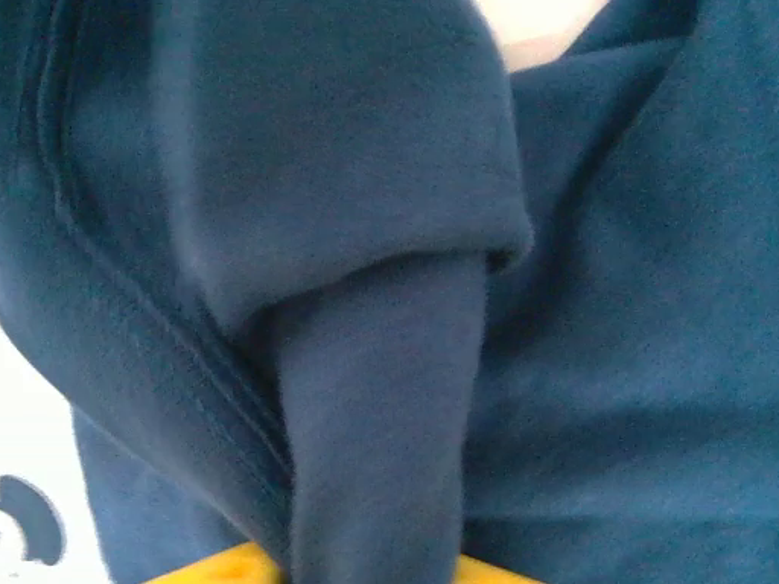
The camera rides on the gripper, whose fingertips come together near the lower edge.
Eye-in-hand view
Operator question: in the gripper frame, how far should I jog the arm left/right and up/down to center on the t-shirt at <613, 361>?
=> The alignment correction needed for the t-shirt at <613, 361> in the gripper's own frame is 1.8 in to the right and 1.1 in up.
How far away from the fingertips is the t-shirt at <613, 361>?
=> The fingertips are 2.2 in from the t-shirt at <613, 361>.
